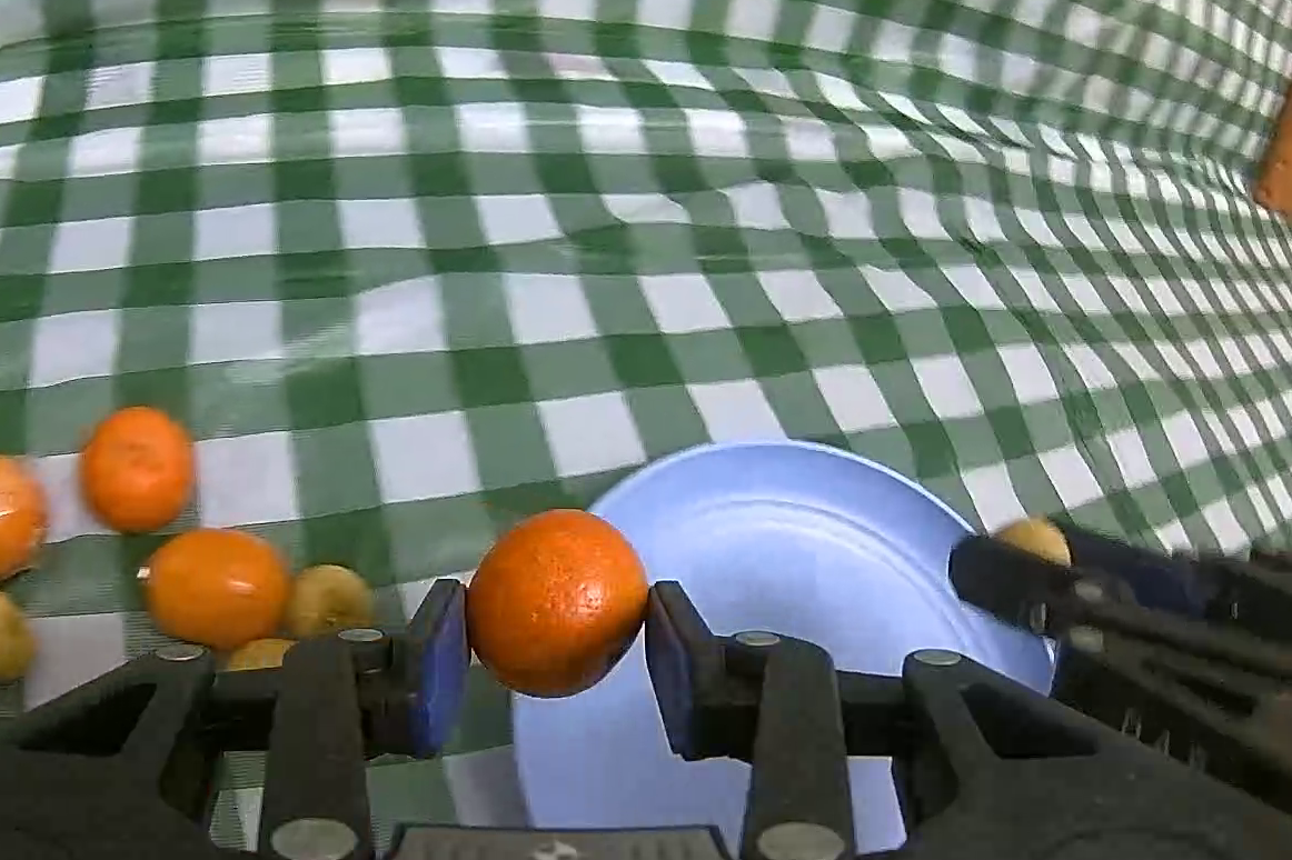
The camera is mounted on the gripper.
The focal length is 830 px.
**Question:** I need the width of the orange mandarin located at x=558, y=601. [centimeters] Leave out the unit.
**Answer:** 3.5

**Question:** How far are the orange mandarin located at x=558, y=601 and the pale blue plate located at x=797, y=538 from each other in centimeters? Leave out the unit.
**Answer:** 17.3

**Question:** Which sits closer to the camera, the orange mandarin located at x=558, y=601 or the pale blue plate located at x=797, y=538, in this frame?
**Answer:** orange mandarin

